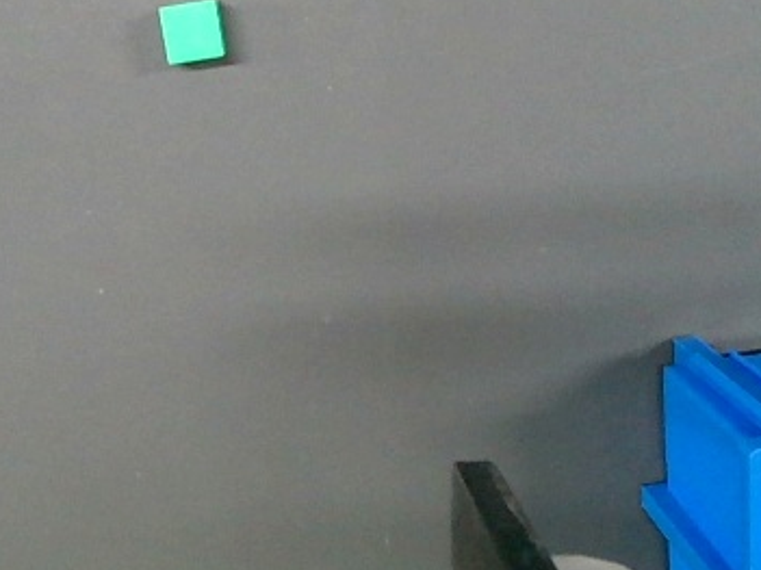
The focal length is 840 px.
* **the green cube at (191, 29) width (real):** 3.6 cm
